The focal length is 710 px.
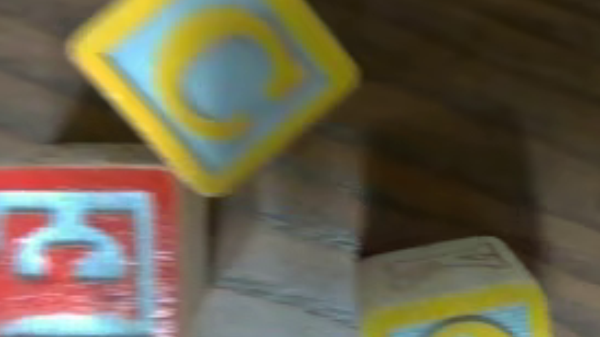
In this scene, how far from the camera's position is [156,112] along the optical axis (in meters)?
0.108

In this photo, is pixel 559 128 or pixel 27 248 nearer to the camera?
pixel 27 248

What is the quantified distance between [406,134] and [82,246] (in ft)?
0.195

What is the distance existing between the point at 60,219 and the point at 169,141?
0.019 m

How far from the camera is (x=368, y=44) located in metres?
0.134

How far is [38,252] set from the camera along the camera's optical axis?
0.112 metres

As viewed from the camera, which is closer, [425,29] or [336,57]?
[336,57]

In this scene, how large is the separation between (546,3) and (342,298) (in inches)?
2.75

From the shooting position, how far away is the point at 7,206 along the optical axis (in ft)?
0.364

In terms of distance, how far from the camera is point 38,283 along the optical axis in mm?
112

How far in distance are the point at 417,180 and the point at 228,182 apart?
4.3 centimetres

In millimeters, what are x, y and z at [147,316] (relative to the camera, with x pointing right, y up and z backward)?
(-22, -22, -112)

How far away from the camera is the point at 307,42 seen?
10.5 centimetres

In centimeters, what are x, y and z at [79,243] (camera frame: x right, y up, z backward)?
(-3.1, -1.1, -11.1)

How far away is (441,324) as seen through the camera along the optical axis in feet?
0.361

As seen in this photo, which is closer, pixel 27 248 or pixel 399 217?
pixel 27 248

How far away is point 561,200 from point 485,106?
0.025m

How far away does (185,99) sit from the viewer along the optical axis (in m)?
0.107

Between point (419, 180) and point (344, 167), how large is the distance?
0.048ft

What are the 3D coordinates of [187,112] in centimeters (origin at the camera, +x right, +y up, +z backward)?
(-1.5, 0.8, -10.7)

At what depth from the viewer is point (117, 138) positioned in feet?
0.457
